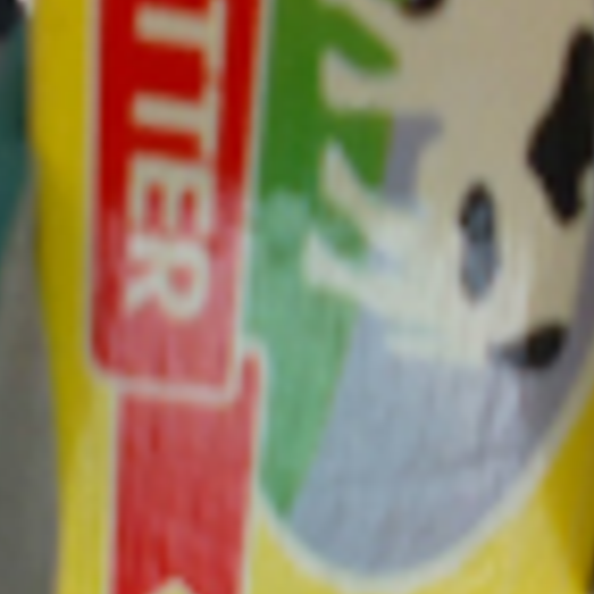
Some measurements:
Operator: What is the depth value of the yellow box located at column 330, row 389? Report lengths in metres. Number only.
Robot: 0.078
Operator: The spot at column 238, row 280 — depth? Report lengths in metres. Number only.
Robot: 0.075
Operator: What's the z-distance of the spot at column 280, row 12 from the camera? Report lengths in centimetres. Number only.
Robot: 7.0
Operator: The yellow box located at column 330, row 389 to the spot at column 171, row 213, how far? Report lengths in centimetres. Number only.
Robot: 1.6
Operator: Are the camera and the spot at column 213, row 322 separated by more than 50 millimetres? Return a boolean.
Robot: True
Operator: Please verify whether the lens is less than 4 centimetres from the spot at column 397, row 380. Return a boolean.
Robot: False
